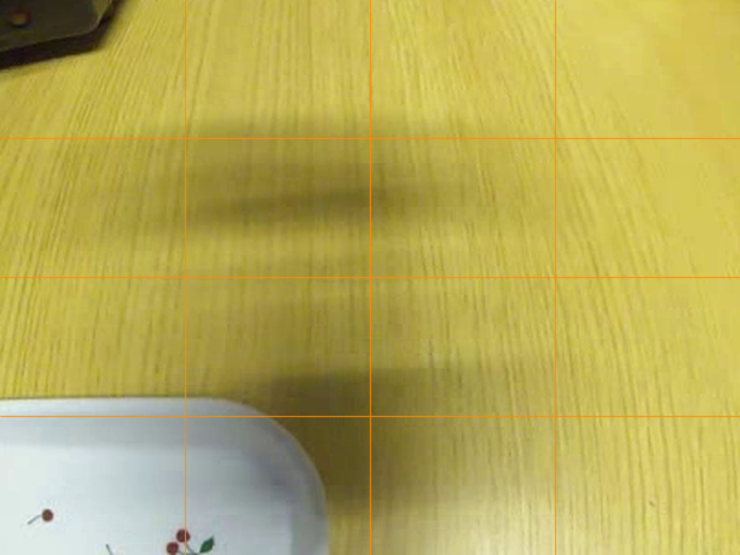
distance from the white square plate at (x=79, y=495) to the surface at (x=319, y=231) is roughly 0.123 m
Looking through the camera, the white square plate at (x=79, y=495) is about 0.145 m away.
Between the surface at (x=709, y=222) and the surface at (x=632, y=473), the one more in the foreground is the surface at (x=632, y=473).
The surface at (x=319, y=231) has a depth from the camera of 0.198 m.
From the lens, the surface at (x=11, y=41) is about 0.218 m away.
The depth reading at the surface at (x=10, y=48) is 0.223 m.
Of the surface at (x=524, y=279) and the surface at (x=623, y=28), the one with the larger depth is the surface at (x=623, y=28).
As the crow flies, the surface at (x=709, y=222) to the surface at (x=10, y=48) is 0.319 m.
